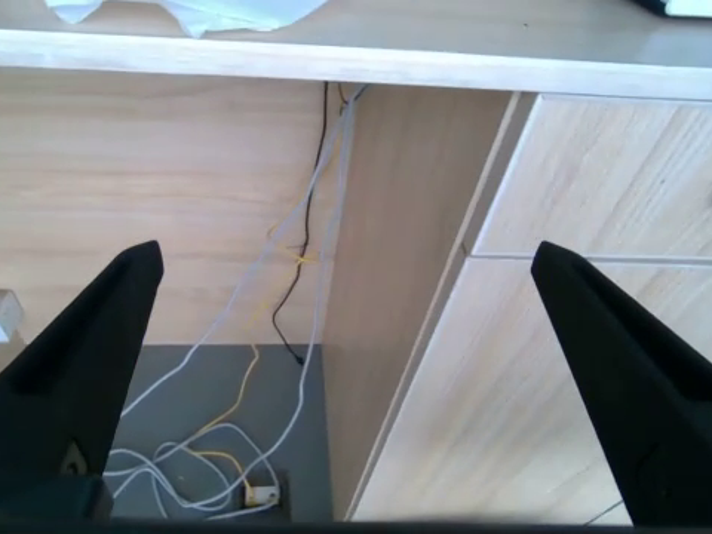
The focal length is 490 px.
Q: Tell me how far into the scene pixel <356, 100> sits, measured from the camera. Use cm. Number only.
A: 72.2
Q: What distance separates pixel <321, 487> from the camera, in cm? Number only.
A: 99.4
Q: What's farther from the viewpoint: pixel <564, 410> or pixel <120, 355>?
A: pixel <564, 410>
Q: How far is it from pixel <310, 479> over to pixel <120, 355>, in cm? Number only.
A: 98.8
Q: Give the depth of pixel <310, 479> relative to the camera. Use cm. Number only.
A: 99.8
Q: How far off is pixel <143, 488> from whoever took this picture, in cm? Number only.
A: 94.0
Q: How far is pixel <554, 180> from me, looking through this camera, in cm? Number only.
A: 34.0
